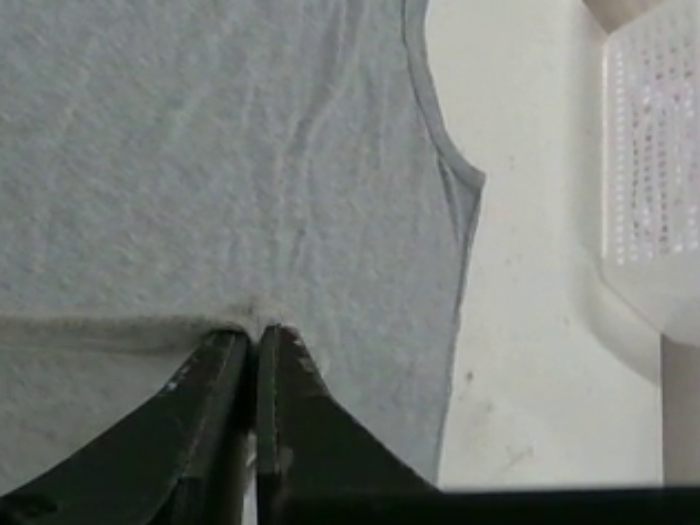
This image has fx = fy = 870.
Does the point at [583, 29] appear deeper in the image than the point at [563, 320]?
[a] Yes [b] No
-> a
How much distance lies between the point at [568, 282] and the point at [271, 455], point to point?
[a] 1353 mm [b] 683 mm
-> b
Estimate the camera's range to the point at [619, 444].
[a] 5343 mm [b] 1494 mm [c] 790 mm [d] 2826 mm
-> c
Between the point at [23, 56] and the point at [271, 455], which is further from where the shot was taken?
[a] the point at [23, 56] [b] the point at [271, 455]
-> a
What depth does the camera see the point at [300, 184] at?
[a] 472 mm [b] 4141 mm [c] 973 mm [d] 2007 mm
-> a
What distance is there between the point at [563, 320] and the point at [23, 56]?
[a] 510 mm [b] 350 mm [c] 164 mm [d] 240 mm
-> a
